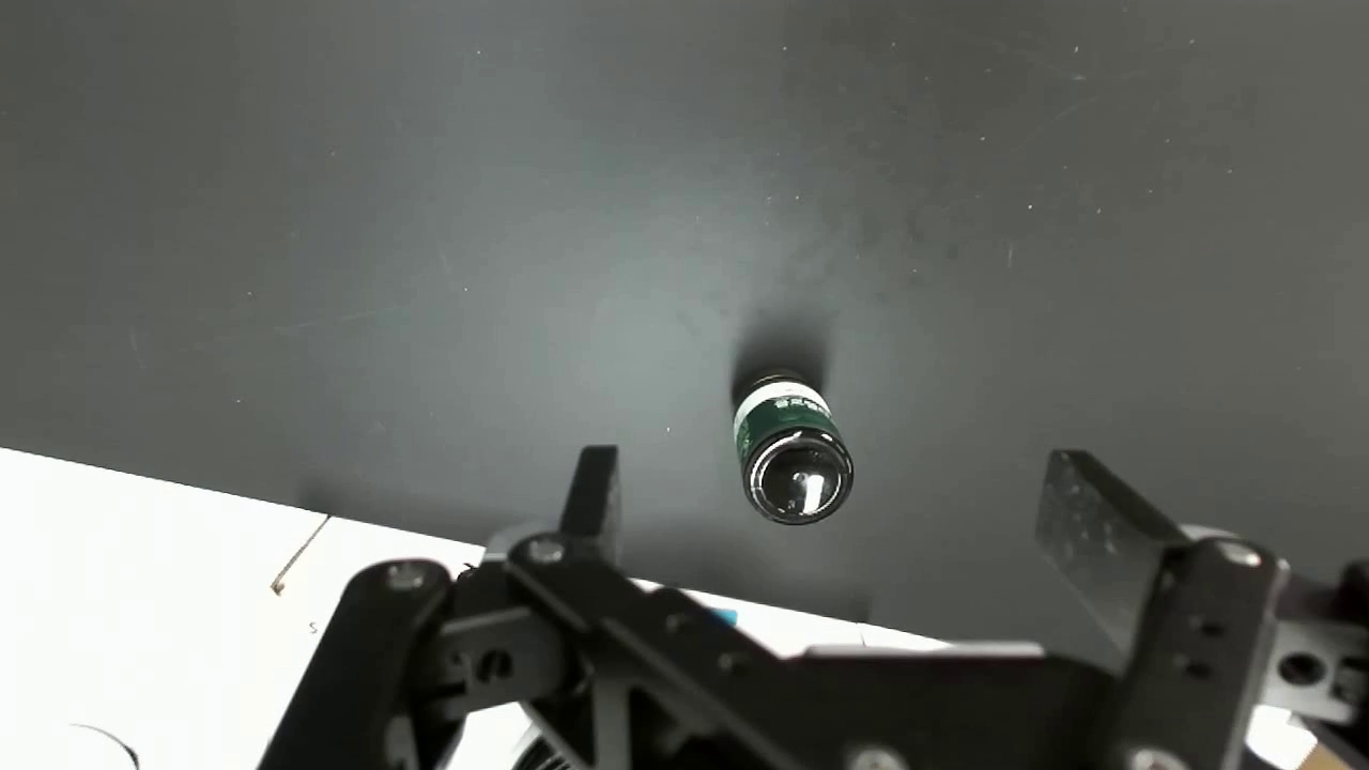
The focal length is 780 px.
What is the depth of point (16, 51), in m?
0.457
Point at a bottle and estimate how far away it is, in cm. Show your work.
Pixel: (791, 450)
Edges: (742, 468), (836, 427)
Apparent span = √((836 - 742)² + (468 - 427)²) = 103 px
Actual span ≈ 5.7 cm
Distance = focal length · actual span / apparent span = 780 · 5.7 / 103 = 43.2 cm
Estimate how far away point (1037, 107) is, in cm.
48.8
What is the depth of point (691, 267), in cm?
51.7
